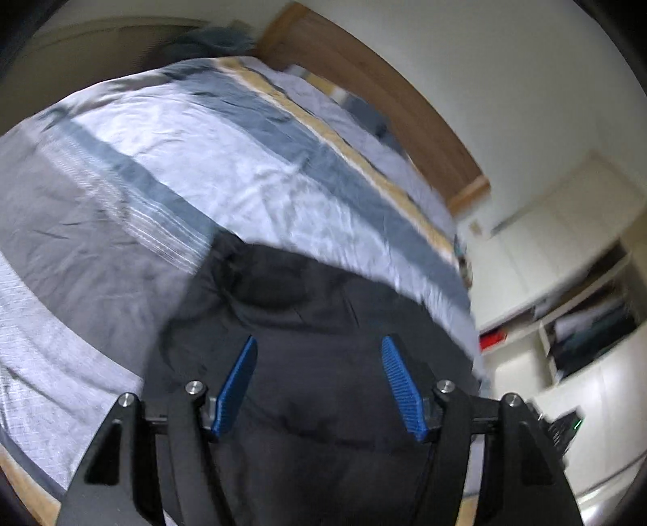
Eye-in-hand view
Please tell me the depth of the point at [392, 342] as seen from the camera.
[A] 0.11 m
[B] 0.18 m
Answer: [A] 0.11 m
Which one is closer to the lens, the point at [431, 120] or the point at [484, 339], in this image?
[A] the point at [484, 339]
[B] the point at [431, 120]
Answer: [B] the point at [431, 120]
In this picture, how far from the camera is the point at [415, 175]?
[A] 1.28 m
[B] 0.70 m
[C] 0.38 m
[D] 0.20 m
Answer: [A] 1.28 m
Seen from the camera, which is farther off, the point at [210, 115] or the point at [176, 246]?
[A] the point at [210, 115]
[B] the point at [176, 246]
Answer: [A] the point at [210, 115]
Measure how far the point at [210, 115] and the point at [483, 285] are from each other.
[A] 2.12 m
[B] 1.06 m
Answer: [A] 2.12 m
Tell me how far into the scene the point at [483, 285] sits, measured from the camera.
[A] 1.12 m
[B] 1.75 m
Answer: [B] 1.75 m
